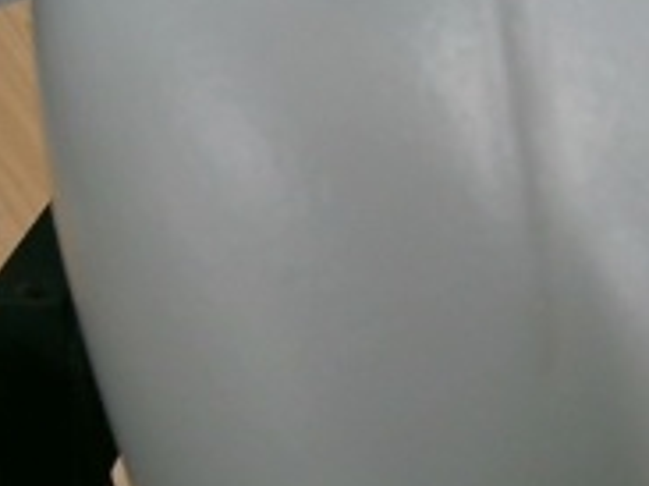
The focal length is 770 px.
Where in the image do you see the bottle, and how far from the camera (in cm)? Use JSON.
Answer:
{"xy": [452, 189], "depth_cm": 6.0}

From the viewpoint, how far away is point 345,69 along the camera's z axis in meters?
0.061

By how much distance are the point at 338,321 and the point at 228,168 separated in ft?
0.048

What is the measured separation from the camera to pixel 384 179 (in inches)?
2.36

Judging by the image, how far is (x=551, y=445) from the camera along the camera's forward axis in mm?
61

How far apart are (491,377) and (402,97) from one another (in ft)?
0.074

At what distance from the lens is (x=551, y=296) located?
60mm

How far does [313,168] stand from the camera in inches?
2.36

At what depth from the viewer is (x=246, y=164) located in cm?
6.0

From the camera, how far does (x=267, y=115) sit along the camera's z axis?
0.199ft

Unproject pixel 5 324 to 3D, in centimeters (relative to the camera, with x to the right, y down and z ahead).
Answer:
(-3.2, 0.8, 7.7)

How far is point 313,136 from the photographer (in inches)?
2.37

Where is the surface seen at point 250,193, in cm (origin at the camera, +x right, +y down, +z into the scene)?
(-0.6, -0.4, 6.0)
